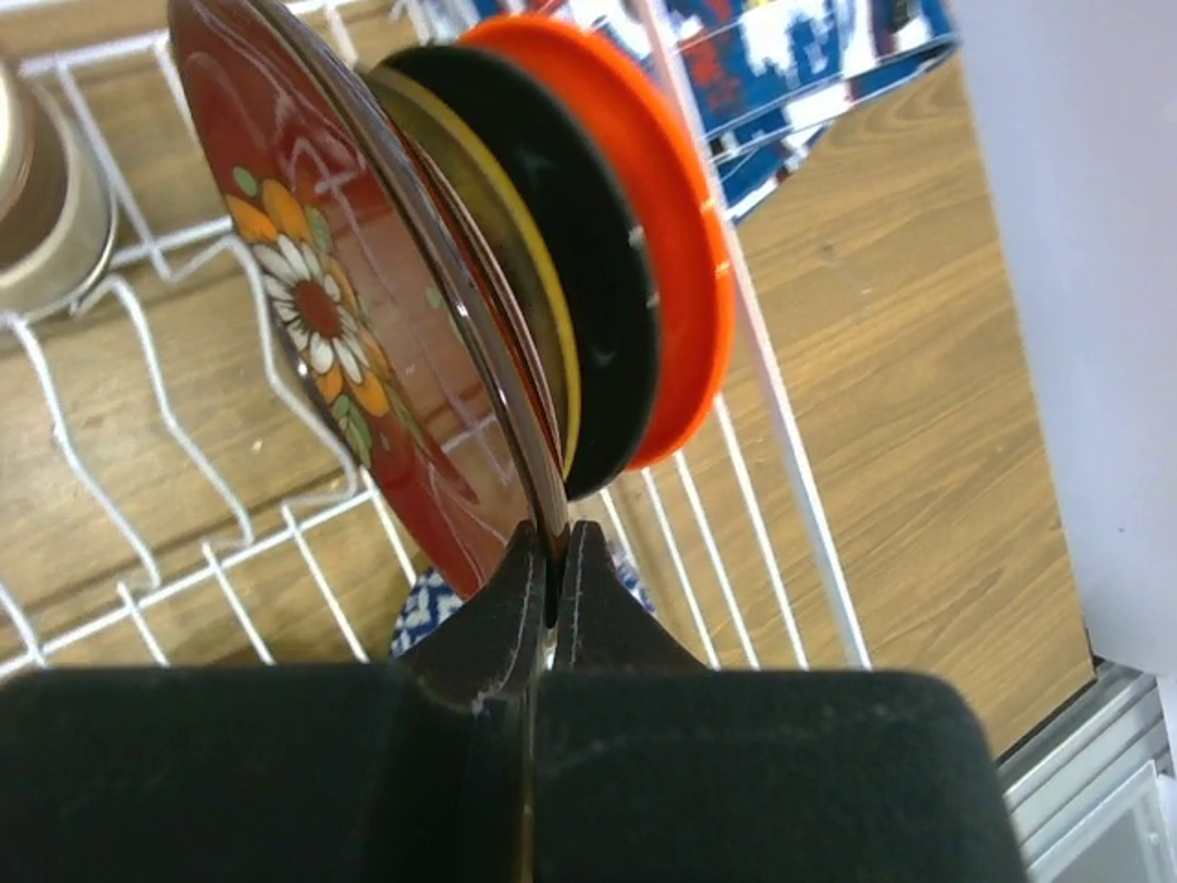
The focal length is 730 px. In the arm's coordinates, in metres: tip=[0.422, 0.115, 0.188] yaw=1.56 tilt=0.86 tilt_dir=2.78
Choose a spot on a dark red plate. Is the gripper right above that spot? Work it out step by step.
Dark red plate: at (377, 302)
Going straight down, the gripper lands at: (428, 464)
Error right in the picture: about -0.034 m
Error up in the picture: about 0.051 m
Picture right, in the arm's axes = (cos(yaw), sin(yaw)) = (cos(1.56), sin(1.56)) = (0.011, 1.000)
Picture up, in the arm's axes = (-sin(yaw), cos(yaw)) = (-1.000, 0.011)
Move = error right * picture right + error up * picture up = -0.034 * (0.011, 1.000) + 0.051 * (-1.000, 0.011) = (-0.051, -0.033) m
Goal = tip + move = (0.422, 0.115) + (-0.051, -0.033) = (0.371, 0.082) m
Length of the move = sqrt((-0.051)^2 + (-0.033)^2) = 0.061 m
Lined up (within 0.02 m)? 0.061 >= 0.02, so no
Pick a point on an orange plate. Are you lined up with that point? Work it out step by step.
Orange plate: at (639, 129)
Going straight down, the gripper lands at: (428, 464)
Error right in the picture: about 0.036 m
Error up in the picture: about 0.099 m
Picture right, in the arm's axes = (cos(yaw), sin(yaw)) = (cos(1.56), sin(1.56)) = (0.011, 1.000)
Picture up, in the arm's axes = (-sin(yaw), cos(yaw)) = (-1.000, 0.011)
Move = error right * picture right + error up * picture up = 0.036 * (0.011, 1.000) + 0.099 * (-1.000, 0.011) = (-0.099, 0.037) m
Goal = tip + move = (0.422, 0.115) + (-0.099, 0.037) = (0.323, 0.152) m
Length of the move = sqrt((-0.099)^2 + 0.037^2) = 0.106 m
Lined up (within 0.02 m)? 0.106 >= 0.02, so no
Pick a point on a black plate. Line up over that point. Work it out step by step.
Black plate: at (554, 164)
Going straight down, the gripper lands at: (428, 464)
Error right in the picture: about 0.013 m
Error up in the picture: about 0.089 m
Picture right, in the arm's axes = (cos(yaw), sin(yaw)) = (cos(1.56), sin(1.56)) = (0.011, 1.000)
Picture up, in the arm's axes = (-sin(yaw), cos(yaw)) = (-1.000, 0.011)
Move = error right * picture right + error up * picture up = 0.013 * (0.011, 1.000) + 0.089 * (-1.000, 0.011) = (-0.089, 0.014) m
Goal = tip + move = (0.422, 0.115) + (-0.089, 0.014) = (0.333, 0.129) m
Length of the move = sqrt((-0.089)^2 + 0.014^2) = 0.090 m
Lined up before the move (within 0.02 m)? 0.090 >= 0.02, so no
